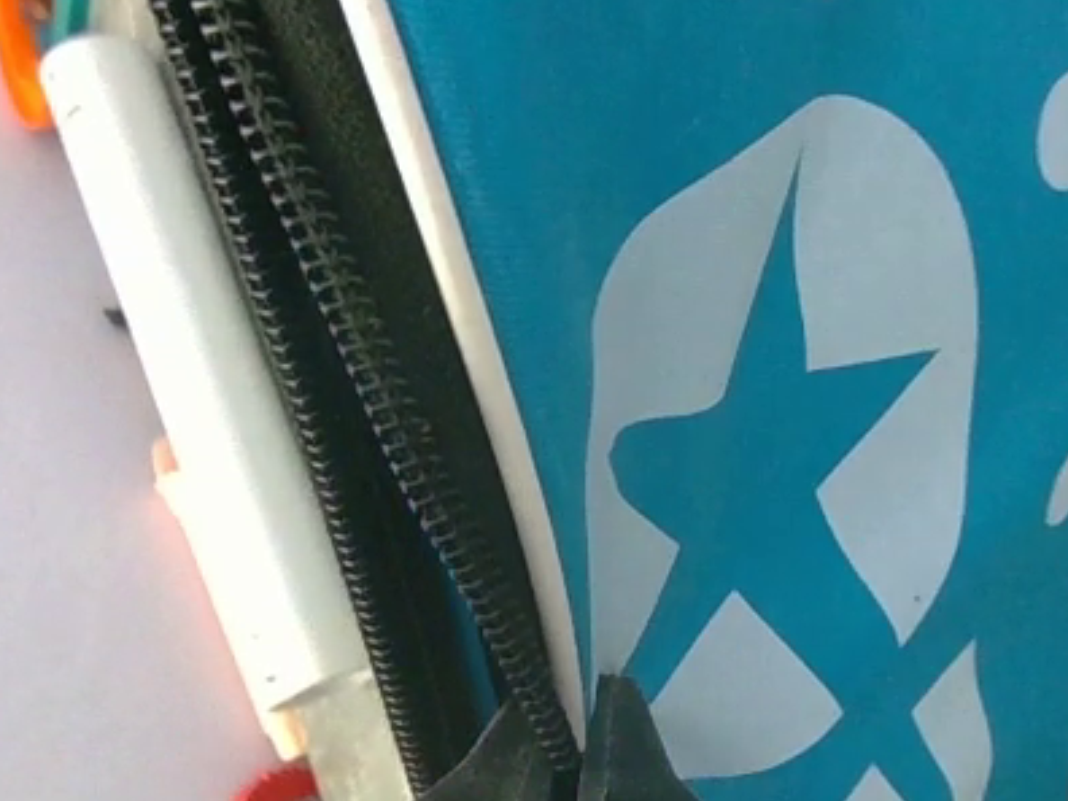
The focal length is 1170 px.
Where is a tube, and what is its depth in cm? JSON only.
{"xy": [198, 397], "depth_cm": 63.5}
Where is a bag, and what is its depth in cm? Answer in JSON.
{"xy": [813, 451], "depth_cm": 16.9}
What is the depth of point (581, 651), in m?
0.118
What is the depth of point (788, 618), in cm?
17.5
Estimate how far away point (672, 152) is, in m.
0.127
